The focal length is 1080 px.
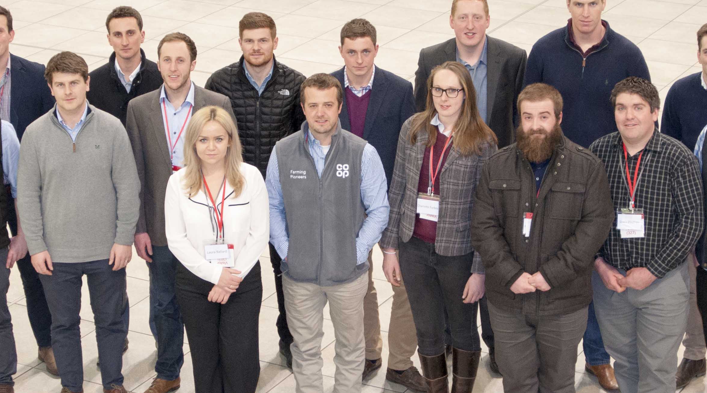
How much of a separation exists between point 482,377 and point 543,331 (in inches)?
39.3

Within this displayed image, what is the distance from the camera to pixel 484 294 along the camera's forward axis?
183 inches

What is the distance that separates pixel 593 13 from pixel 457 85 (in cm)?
99

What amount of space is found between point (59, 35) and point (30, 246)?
6.80m

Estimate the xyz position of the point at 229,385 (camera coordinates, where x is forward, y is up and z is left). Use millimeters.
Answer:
(4613, -810, 530)

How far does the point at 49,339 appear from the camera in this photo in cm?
550

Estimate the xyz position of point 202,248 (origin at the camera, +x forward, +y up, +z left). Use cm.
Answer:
(443, -21, 62)

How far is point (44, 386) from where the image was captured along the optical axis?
17.2 ft

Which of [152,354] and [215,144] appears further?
[152,354]

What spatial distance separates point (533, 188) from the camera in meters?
4.14

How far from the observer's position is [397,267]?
4.68 m

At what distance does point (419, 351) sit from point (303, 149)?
40.2 inches

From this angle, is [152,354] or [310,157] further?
[152,354]

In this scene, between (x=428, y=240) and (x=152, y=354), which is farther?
(x=152, y=354)

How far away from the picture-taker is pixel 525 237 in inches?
164

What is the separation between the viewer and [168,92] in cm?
487

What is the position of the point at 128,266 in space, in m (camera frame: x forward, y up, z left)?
(6.58, -0.43, 1.36)

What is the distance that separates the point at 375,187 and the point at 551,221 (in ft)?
2.58

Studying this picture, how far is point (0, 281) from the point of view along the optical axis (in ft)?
16.2

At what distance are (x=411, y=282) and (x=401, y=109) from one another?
33.6 inches

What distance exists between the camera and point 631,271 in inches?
163
